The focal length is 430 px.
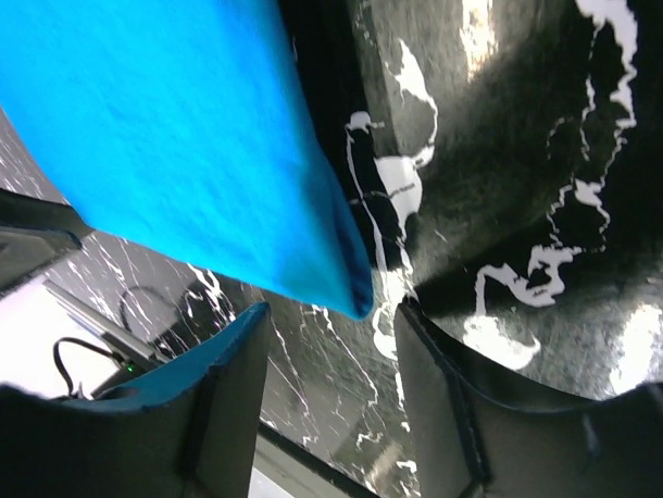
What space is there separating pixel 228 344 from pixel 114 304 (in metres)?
0.41

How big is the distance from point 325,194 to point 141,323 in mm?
373

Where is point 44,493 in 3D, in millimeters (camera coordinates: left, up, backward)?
(27, -23, -39)

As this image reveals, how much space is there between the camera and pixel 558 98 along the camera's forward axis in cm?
8.0

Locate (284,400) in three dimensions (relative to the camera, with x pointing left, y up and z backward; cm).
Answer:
(3.3, -10.6, -29.5)

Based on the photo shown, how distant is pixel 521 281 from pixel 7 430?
4.25 inches

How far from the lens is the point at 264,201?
13.3 cm

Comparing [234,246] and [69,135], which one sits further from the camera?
[69,135]

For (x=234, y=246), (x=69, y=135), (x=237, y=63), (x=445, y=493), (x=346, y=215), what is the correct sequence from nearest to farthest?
1. (x=445, y=493)
2. (x=237, y=63)
3. (x=346, y=215)
4. (x=234, y=246)
5. (x=69, y=135)

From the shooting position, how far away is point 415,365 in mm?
112

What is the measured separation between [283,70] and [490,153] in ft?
0.17

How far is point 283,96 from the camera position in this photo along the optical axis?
4.05 inches

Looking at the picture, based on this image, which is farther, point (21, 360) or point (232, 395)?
point (21, 360)

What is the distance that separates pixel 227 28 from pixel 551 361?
12.3cm

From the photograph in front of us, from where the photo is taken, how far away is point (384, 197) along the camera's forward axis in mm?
123

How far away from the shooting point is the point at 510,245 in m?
0.11

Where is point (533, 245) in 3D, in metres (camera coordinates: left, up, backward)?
(-0.049, 0.001, -0.102)

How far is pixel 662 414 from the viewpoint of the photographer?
3.2cm

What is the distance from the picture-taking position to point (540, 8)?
0.07 m

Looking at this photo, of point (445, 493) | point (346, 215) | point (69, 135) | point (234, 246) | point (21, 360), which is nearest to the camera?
point (445, 493)

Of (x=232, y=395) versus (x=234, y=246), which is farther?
(x=234, y=246)

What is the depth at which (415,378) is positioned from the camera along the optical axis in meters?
0.11

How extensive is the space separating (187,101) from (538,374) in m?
0.14
